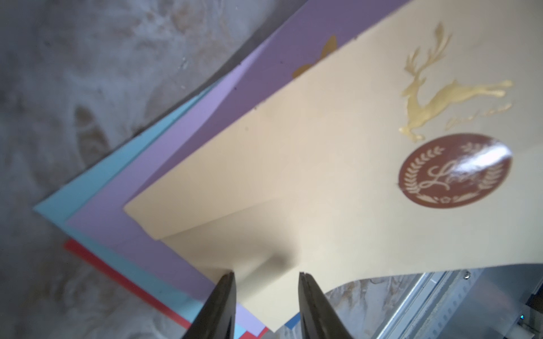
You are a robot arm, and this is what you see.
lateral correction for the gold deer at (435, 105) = right
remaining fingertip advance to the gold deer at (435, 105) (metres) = 0.01
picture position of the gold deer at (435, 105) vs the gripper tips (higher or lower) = higher
